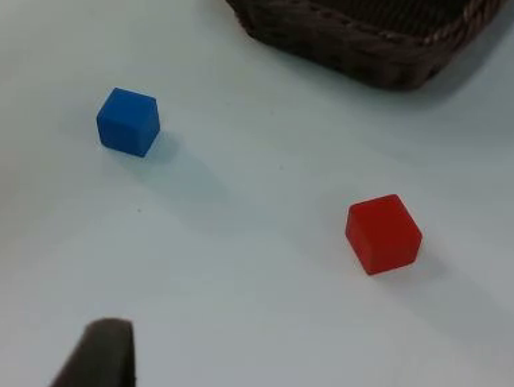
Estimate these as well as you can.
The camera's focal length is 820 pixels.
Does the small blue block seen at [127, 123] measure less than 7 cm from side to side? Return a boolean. True
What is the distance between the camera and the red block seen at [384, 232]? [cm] 44.0
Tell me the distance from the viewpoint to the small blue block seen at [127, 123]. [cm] 49.6
